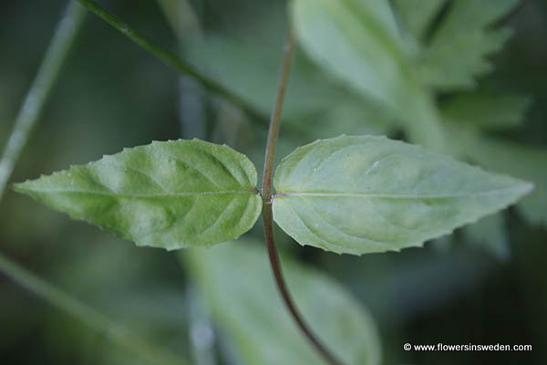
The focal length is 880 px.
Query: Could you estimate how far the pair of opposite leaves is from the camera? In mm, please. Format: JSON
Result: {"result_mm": 163}
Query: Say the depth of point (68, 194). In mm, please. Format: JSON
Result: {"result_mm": 150}
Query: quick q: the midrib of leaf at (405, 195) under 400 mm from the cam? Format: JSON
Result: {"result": true}
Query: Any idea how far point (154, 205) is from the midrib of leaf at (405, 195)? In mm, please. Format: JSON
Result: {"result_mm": 44}
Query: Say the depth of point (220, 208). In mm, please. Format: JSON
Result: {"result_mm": 162}
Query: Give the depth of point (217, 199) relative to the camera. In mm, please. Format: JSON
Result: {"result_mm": 163}
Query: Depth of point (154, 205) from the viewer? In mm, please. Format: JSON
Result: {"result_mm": 156}
